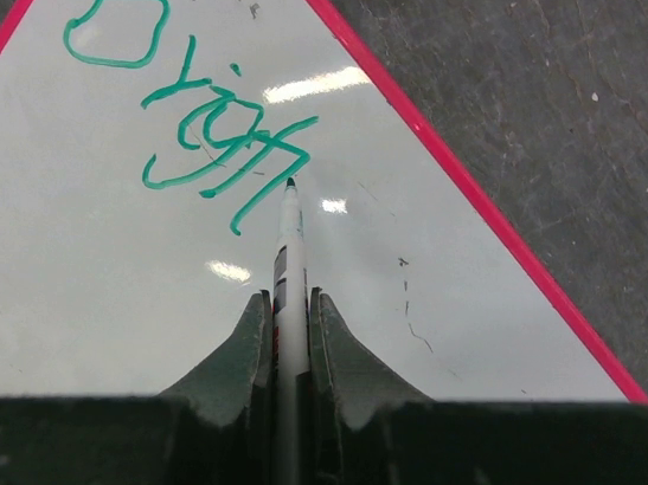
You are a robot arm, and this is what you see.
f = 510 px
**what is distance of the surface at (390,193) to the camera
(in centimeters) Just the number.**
19.7

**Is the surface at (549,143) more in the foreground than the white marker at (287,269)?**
no

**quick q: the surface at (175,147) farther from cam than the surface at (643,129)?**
no

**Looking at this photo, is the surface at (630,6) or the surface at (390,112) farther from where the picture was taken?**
surface at (630,6)

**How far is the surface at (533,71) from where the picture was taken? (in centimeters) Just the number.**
45.7

